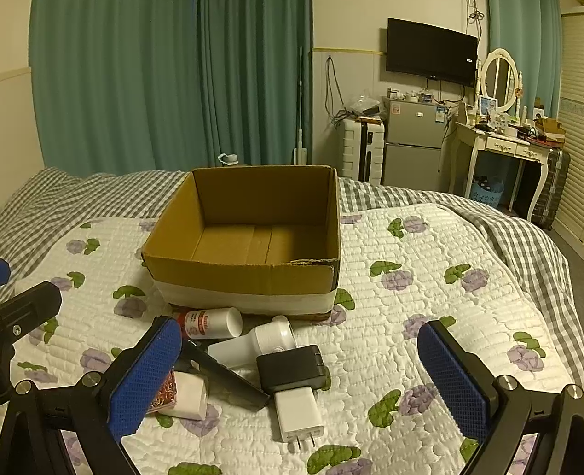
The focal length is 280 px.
### How far from the camera would you say the bed at x=381, y=335 is? Tell me briefly.
Around 31.4 cm.

### Which is farther out, the spot at pixel x=335, y=192 or the spot at pixel x=270, y=128? Tell me briefly.
the spot at pixel x=270, y=128

### depth from camera for the spot at pixel x=241, y=135
Answer in a sentence.
The spot at pixel x=241, y=135 sits about 228.1 cm away.

### Which one's further back, the spot at pixel x=344, y=421 or the spot at pixel x=99, y=47? Answer in a sentence.
The farther one is the spot at pixel x=99, y=47.

